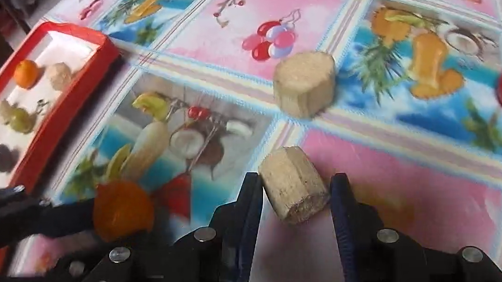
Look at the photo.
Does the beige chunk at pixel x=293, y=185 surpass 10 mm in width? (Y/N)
Y
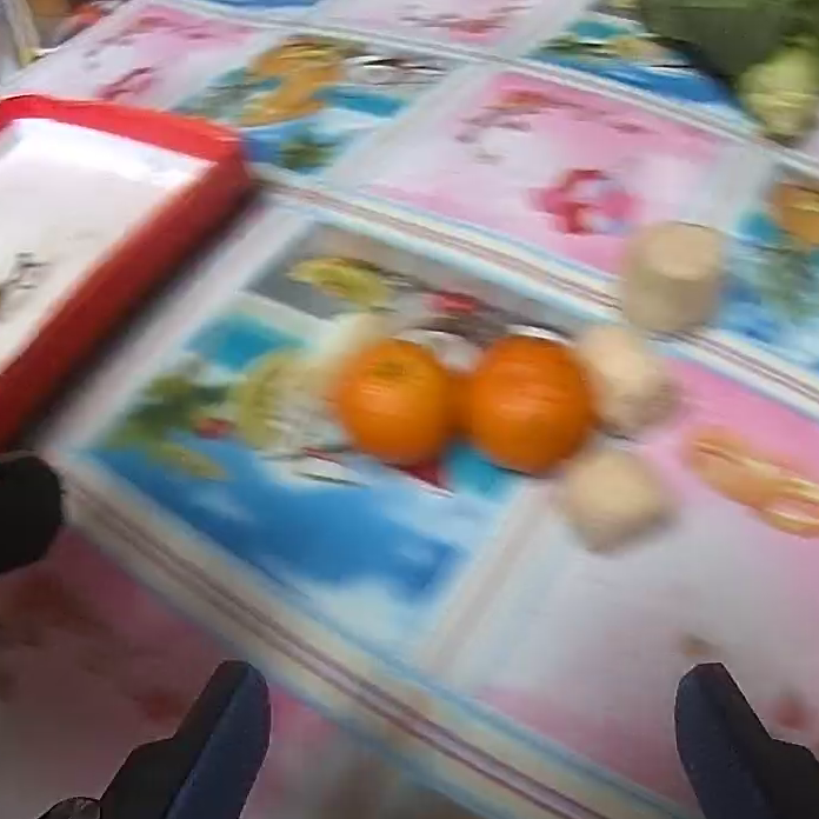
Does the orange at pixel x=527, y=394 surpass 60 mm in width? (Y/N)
N
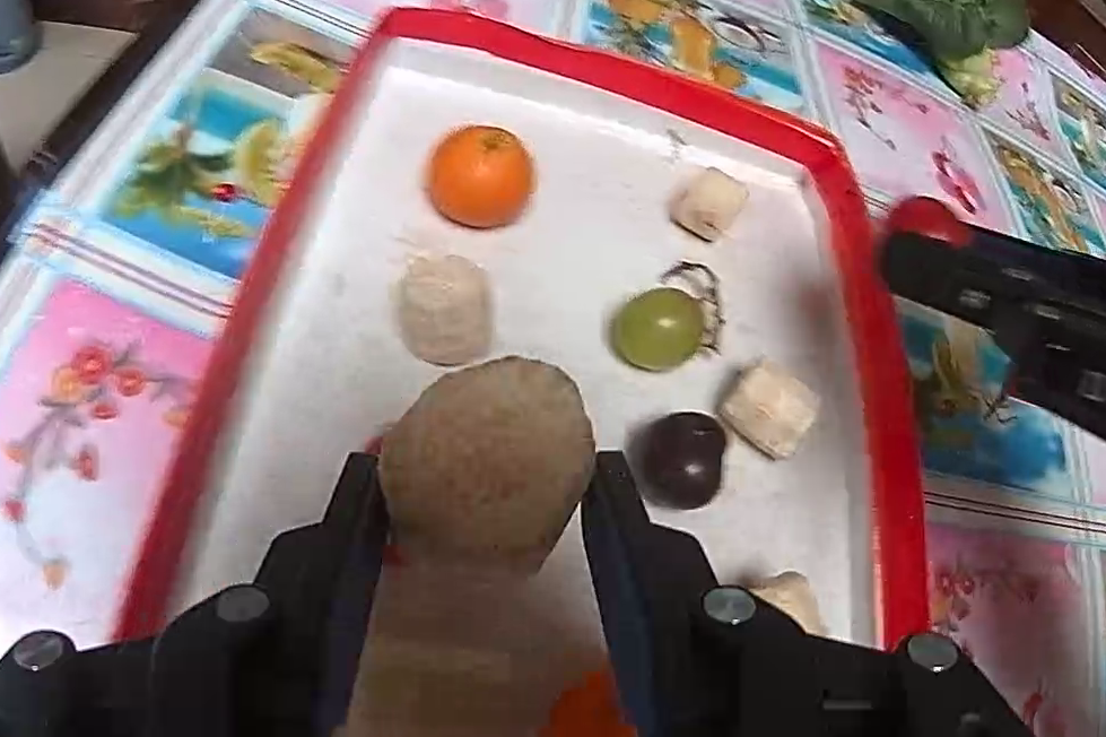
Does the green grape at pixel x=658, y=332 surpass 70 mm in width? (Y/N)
N
